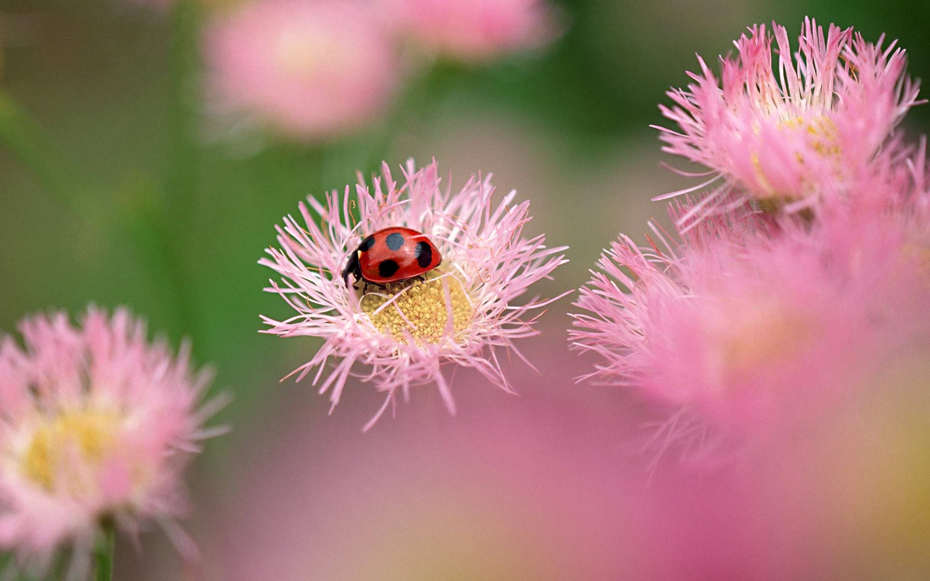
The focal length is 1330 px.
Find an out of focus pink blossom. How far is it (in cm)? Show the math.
Pixel: (791, 116)
Edges: (663, 148), (918, 83)
Size in pixels = √((918 − 663)² + (148 − 83)²) = 263 px
True size ≈ 1.8 cm
Distance from the camera = focal length × true size ÷ size in pixels = 1330 × 1.8 ÷ 263 = 9.1 cm
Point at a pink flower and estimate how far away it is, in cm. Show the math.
Pixel: (747, 321)
Edges: (577, 346), (925, 290)
Size in pixels = √((925 − 577)² + (346 − 290)²) = 352 px
True size ≈ 2.2 cm
Distance from the camera = focal length × true size ÷ size in pixels = 1330 × 2.2 ÷ 352 = 8.3 cm
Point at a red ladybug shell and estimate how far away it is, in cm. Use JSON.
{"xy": [395, 255], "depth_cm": 9.9}
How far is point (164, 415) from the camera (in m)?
0.096
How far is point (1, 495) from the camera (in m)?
0.096
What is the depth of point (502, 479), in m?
0.096
